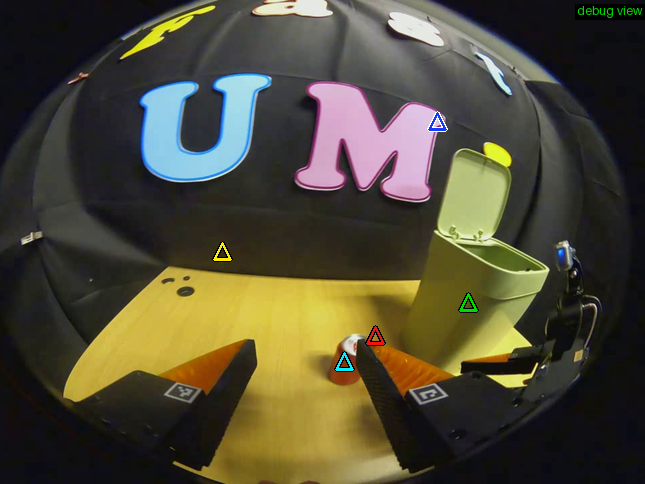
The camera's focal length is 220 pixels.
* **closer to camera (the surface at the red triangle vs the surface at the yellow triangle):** The surface at the red triangle.
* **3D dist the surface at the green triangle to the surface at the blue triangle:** 512 mm.
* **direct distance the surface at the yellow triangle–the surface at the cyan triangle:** 441 mm.
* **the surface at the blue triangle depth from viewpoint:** 434 mm.
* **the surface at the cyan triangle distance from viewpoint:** 274 mm.
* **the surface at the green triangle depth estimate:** 245 mm.
